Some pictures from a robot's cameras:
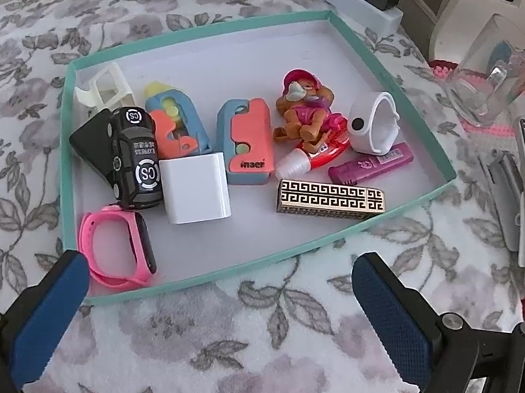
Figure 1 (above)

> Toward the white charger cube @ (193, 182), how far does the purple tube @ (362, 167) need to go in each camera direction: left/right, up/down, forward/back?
Left 0.127 m, then down 0.008 m, then back 0.029 m.
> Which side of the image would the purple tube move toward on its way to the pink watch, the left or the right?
Left.
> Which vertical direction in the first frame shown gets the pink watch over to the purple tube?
Up.
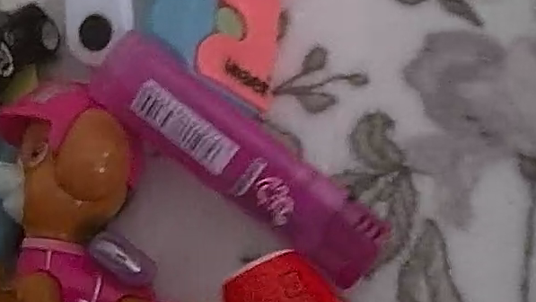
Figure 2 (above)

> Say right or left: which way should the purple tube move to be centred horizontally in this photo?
Right.
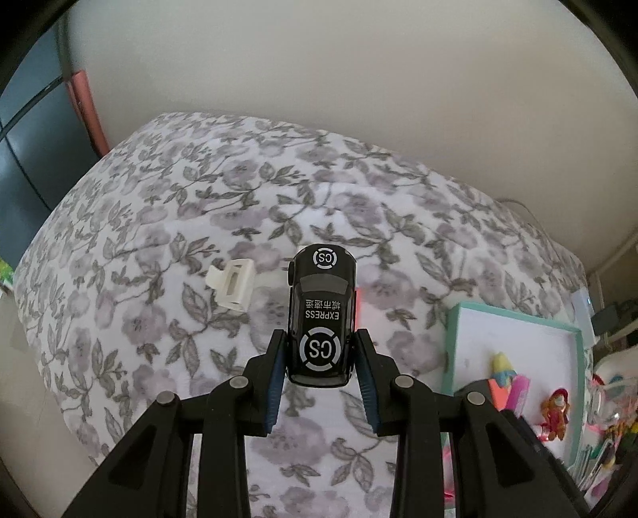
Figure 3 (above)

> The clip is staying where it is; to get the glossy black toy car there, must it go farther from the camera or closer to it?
Farther.
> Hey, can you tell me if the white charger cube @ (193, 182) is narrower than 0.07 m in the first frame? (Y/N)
Y.
